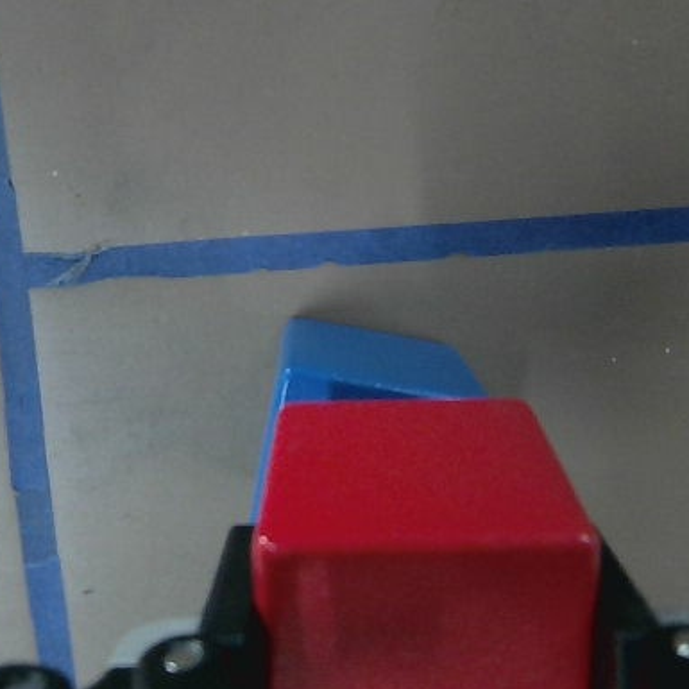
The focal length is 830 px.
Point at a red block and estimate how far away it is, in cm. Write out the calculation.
Location: (426, 544)
Endpoints: (253, 548), (598, 548)
Size in the image = 598 − 253 = 345 px
Actual size ≈ 5.1 cm
Depth = focal length × actual size ÷ size in the image = 830 × 5.1 ÷ 345 = 12.3 cm
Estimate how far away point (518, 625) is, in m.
0.118
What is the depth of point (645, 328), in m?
0.236
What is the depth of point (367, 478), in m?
0.137
